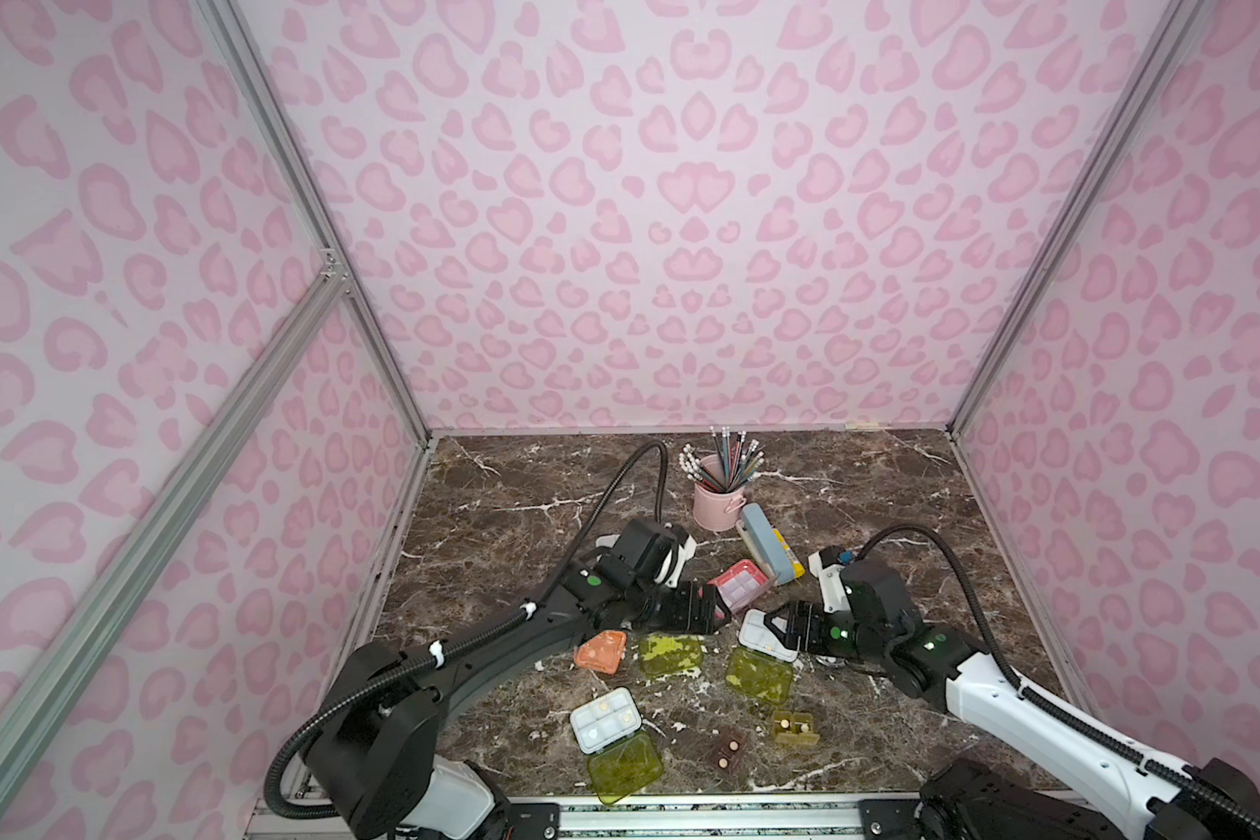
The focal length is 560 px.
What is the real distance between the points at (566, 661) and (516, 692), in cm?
8.8
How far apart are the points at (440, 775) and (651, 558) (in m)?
0.302
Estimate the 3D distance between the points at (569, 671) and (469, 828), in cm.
29.9
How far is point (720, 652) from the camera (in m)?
0.915
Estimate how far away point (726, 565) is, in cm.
101.9
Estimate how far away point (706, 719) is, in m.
0.850
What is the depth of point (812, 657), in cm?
90.6
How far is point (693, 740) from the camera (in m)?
0.833
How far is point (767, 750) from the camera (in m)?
0.821
